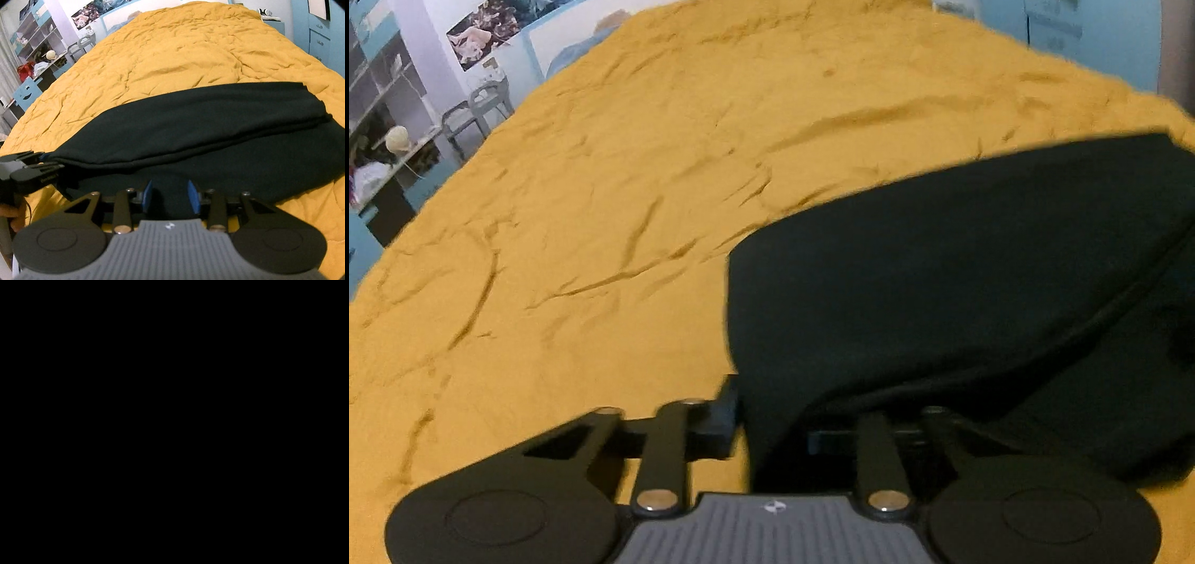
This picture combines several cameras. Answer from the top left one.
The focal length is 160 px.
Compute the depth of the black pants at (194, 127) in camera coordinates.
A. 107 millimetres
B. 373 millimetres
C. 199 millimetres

C.

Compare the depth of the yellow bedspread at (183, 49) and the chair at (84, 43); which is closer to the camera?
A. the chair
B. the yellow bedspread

B.

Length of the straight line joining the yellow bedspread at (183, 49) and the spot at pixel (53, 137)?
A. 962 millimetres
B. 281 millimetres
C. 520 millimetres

C.

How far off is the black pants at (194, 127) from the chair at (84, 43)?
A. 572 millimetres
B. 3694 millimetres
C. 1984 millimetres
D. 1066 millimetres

C.

